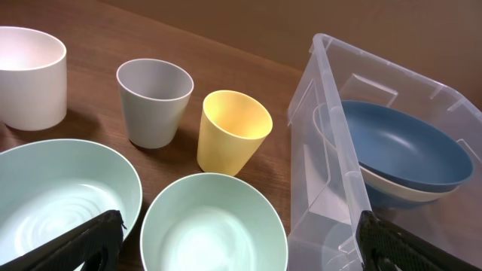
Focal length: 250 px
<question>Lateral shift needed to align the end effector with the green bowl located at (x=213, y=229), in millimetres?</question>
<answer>28 mm to the left</answer>
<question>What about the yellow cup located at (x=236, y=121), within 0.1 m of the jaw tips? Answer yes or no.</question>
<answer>no</answer>
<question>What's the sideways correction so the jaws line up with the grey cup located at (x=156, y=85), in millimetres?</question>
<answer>103 mm to the left</answer>
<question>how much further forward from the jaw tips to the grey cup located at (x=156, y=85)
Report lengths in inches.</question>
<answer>9 in</answer>
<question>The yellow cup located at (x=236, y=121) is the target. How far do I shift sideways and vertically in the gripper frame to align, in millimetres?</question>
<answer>6 mm to the left, 44 mm down</answer>
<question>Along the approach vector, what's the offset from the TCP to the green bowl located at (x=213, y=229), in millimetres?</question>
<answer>106 mm</answer>
